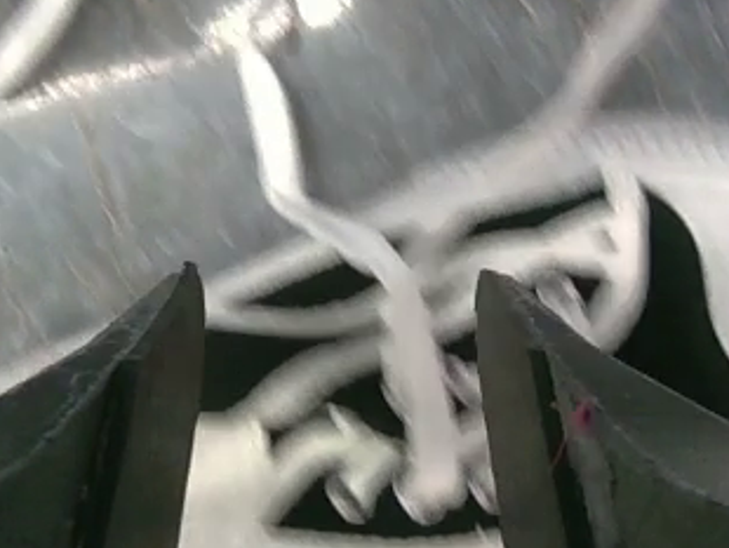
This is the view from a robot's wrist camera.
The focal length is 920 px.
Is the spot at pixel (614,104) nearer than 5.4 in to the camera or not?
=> no
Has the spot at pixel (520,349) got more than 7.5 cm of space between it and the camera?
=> yes
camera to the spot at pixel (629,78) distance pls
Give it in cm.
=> 24.0 cm
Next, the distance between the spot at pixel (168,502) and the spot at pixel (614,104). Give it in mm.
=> 169 mm
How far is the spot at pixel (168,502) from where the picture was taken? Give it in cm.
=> 11.8 cm
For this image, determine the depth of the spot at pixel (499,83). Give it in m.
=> 0.241 m
